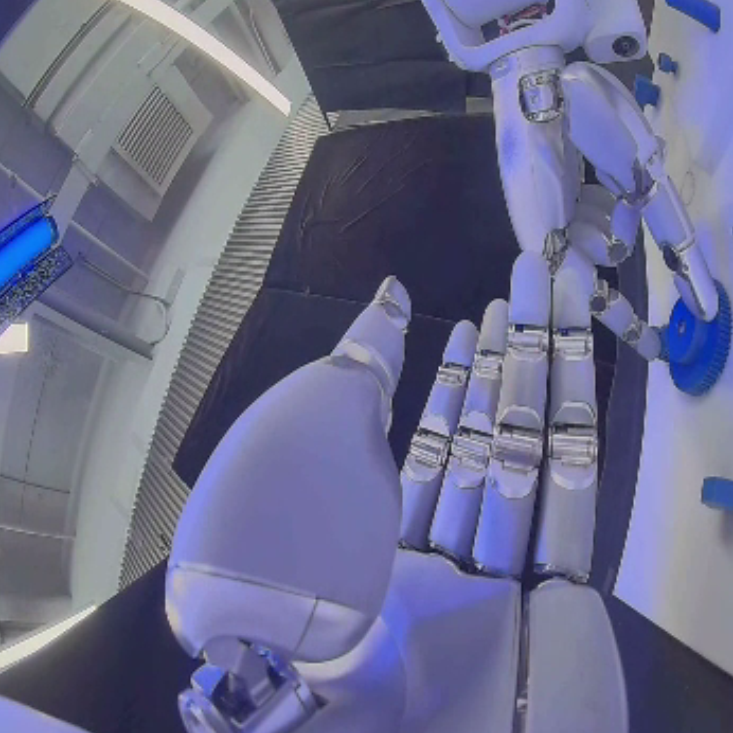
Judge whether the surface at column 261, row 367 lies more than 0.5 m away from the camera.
Yes.
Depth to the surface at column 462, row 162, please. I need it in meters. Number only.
0.92
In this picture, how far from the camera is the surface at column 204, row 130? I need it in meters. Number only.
1.96
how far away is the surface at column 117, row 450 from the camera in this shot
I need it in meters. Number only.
1.47
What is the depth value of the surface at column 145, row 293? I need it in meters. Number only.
1.83
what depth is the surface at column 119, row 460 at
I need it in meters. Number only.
1.43
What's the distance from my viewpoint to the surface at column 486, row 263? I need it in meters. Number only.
0.79
